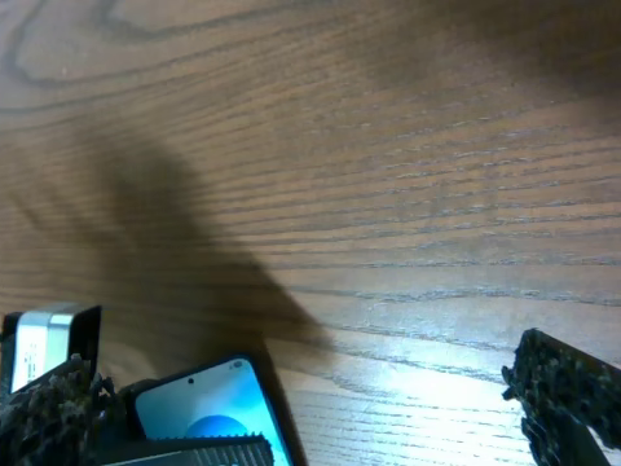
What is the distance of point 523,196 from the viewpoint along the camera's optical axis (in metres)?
0.180

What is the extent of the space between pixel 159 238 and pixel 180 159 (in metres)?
0.055

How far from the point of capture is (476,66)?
18.0 cm

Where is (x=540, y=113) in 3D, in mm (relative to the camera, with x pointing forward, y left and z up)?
(173, -92, 48)

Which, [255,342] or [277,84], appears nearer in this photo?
[277,84]

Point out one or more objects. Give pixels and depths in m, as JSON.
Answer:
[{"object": "phone", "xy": [206, 408], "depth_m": 0.240}]

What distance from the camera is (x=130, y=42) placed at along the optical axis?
0.260m

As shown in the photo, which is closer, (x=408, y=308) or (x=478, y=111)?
(x=478, y=111)

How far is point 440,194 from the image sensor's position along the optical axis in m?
0.194

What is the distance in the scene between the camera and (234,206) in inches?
9.54

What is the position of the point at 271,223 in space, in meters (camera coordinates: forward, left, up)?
(0.233, 0.022, 0.005)

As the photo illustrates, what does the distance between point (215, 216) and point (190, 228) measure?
0.021 meters

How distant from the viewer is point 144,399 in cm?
23.9

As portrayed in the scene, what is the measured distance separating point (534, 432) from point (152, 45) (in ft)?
0.886

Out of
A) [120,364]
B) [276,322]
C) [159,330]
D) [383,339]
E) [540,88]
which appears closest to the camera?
[540,88]

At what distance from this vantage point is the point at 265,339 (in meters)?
0.246

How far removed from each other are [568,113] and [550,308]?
0.262 feet

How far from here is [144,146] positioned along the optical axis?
0.875ft
